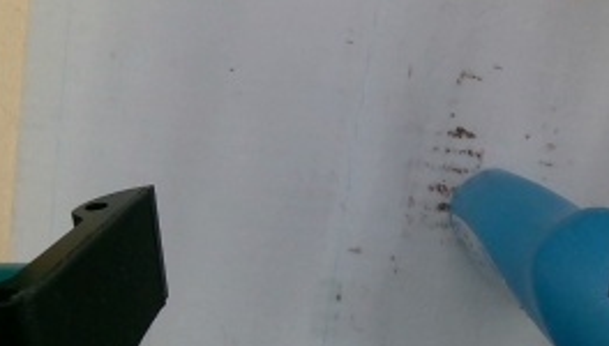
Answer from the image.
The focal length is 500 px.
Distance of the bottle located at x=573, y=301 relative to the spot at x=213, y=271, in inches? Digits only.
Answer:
8.6
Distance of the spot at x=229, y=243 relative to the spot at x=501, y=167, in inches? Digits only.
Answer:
6.7
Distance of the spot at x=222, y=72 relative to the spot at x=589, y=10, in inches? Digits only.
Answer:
8.5
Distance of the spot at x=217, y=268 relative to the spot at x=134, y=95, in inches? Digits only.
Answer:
4.5
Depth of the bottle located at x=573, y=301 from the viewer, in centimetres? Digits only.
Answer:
14.4
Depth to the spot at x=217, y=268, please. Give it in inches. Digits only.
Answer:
12.2
